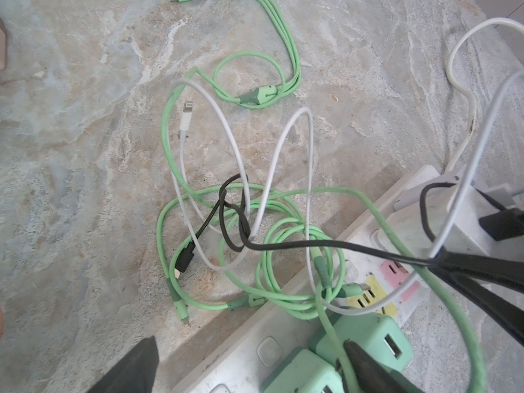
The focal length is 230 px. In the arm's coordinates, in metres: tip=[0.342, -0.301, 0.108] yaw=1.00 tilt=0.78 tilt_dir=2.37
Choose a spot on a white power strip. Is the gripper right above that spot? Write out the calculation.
White power strip: pixel (230, 375)
Spot straight below the gripper: (222, 320)
Offset right in the picture ≈ 0.003 m
Offset up in the picture ≈ -0.029 m
Picture right, in the arm's axes = (cos(yaw), sin(yaw)) = (cos(1.00), sin(1.00)) = (0.540, 0.841)
Picture up, in the arm's axes = (-sin(yaw), cos(yaw)) = (-0.841, 0.540)
Move = offset right × picture right + offset up × picture up = 0.003 × (0.540, 0.841) + (-0.029) × (-0.841, 0.540) = (0.026, -0.013) m
New position = tip + move = (0.342, -0.301) + (0.026, -0.013) = (0.368, -0.314) m
Distance to move = √(0.026² + (-0.013)²) = 0.029 m
Lined up (within 0.02 m)? 0.029 ≥ 0.02, so no
